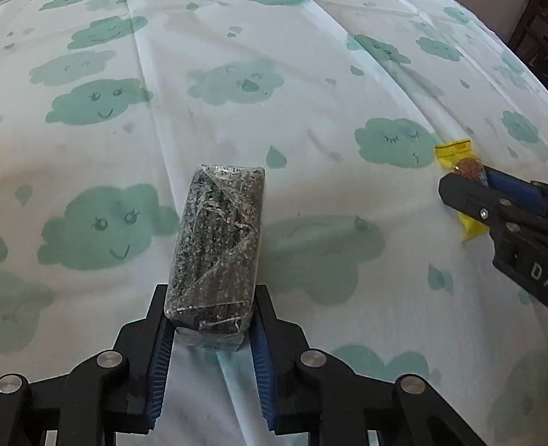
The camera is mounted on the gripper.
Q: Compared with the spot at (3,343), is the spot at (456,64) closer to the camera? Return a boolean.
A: false
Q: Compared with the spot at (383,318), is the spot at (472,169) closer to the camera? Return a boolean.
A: false
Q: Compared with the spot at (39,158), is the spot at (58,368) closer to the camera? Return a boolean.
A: true
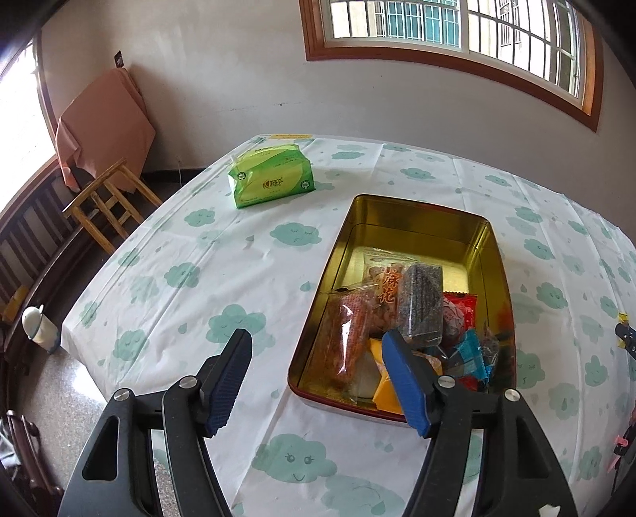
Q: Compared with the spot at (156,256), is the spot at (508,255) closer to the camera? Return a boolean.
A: true
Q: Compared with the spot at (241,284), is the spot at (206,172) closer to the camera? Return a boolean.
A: false
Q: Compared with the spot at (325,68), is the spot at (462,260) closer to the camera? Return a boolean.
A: true
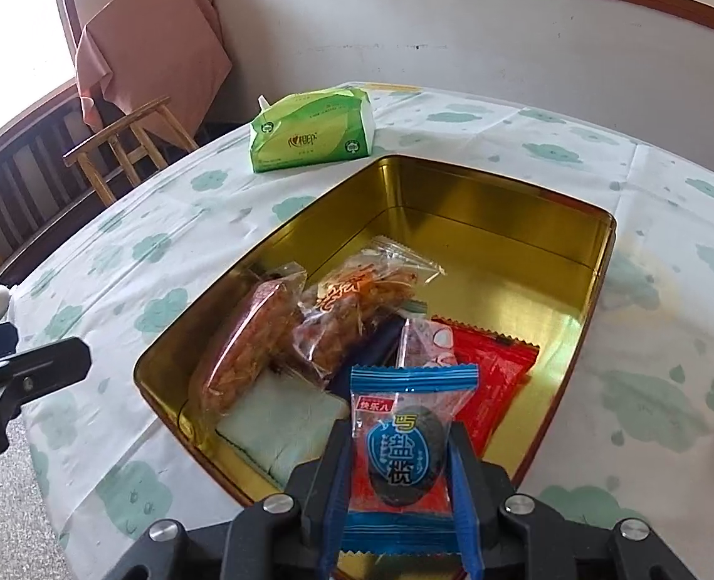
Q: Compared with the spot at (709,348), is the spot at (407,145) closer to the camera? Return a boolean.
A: false
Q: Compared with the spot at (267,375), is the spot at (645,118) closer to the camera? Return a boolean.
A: false
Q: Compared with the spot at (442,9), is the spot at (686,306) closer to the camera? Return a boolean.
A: true
